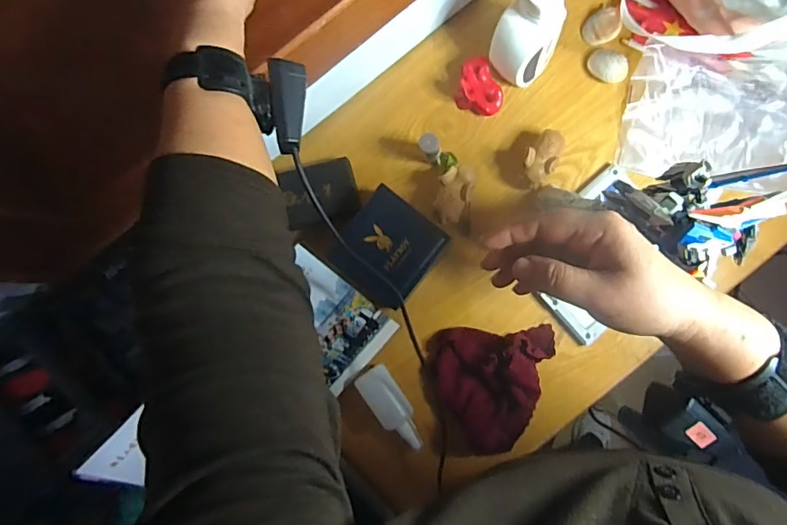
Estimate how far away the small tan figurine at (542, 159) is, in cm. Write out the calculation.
Endpoints: (555, 129), (532, 188)
Actual size: about 8.4 cm
Size in the image = sqrt((555 - 532)^2 + (188 - 129)^2) = 63 px
Focal length: about 480 px
Distance = focal length * actual size / size in the image = 480 * 8.4 / 63 = 64.0 cm
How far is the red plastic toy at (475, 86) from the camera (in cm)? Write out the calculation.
Endpoints: (480, 55), (480, 115)
Actual size: about 8.0 cm
Size in the image = 115 - 55 = 60 px
Distance = focal length * actual size / size in the image = 480 * 8.0 / 60 = 64.0 cm
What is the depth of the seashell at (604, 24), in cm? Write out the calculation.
Endpoints: (581, 26), (622, 26)
Actual size: about 5.5 cm
Size in the image = 622 - 581 = 41 px
Distance = focal length * actual size / size in the image = 480 * 5.5 / 41 = 64.4 cm
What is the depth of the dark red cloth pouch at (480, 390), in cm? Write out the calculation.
Endpoints: (426, 354), (555, 354)
Actual size: about 16.8 cm
Size in the image = 555 - 426 = 129 px
Distance = focal length * actual size / size in the image = 480 * 16.8 / 129 = 62.5 cm
